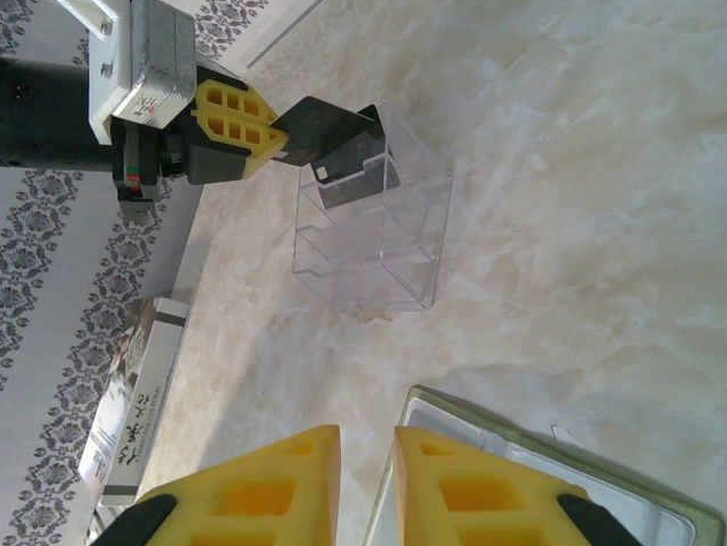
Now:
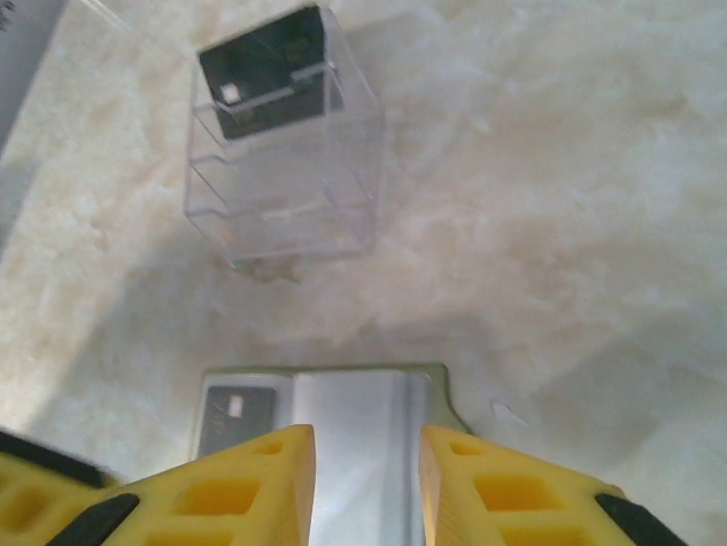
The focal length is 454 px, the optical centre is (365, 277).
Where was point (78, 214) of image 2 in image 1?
[237, 274]
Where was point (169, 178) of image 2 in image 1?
[296, 239]
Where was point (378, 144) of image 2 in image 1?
[450, 191]
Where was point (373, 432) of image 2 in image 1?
hidden
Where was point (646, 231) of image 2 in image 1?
[697, 249]
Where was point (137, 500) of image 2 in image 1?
on the gripper
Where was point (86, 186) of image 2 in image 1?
[242, 252]
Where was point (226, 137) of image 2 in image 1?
[325, 206]
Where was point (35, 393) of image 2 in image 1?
[212, 419]
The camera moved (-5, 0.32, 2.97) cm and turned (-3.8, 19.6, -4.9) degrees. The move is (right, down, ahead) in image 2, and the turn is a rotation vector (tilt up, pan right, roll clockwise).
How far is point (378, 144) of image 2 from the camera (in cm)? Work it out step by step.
Same point in image 1: (450, 191)
Lens distortion: small
Corrected for the turn = (450, 191) rotated by (3.8, -19.6, 4.9) degrees = (302, 161)
Parallax in x = 302 - 378 = -76 px
Pixels from centre = 302 - 365 = -63 px
Depth = (focal length * move right - pixels from centre * move ahead) / parallax = (454 * (-5) - (-63) * 2.97) / (-76) = (-2270 - (-187.11)) / (-76) = -2082.89 / (-76) = 27.4 cm
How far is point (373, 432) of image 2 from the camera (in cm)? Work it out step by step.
Same point in image 1: hidden, so can't triangulate
Depth ≈ 20.7 cm
